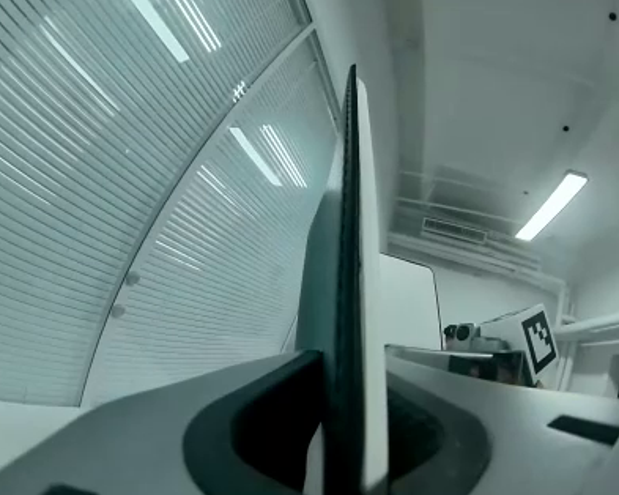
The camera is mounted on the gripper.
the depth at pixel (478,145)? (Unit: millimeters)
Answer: 2292 millimeters
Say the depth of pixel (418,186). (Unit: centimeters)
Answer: 344.5 centimeters
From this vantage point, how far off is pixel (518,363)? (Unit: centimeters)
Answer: 15.4 centimeters
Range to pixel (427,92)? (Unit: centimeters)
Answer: 201.9 centimeters
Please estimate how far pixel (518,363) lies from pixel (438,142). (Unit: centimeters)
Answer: 312.4 centimeters
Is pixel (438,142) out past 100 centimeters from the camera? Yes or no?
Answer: Yes
